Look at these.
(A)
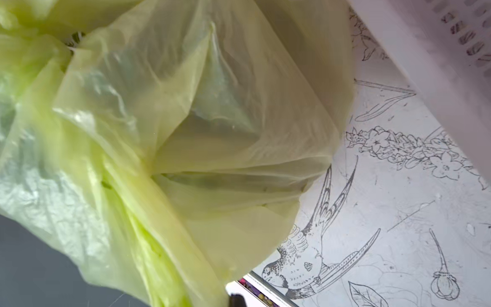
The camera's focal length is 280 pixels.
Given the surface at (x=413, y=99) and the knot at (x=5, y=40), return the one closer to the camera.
The knot at (x=5, y=40) is closer to the camera.
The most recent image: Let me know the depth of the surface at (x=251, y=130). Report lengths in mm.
The depth is 129 mm.
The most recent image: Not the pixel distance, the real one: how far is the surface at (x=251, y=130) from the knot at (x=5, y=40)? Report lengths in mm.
It's about 101 mm.
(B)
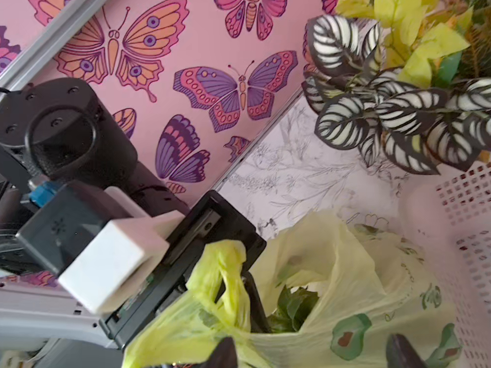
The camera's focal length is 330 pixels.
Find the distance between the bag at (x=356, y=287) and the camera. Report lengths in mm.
Around 195 mm.
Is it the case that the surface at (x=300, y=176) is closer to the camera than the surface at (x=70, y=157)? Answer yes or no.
no
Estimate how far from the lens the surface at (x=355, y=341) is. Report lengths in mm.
That's 198 mm.
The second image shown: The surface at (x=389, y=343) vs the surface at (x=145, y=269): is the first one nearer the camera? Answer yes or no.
yes
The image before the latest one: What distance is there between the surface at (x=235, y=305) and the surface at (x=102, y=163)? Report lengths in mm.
Approximately 60 mm.
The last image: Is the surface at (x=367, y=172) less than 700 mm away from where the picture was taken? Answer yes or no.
yes
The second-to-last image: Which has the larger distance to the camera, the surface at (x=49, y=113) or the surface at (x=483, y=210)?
The surface at (x=483, y=210).
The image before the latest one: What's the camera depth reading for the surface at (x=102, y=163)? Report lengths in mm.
About 93 mm.
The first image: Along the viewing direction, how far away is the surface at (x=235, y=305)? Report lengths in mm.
Looks like 87 mm.
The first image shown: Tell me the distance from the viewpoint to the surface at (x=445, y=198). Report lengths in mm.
Roughly 240 mm.
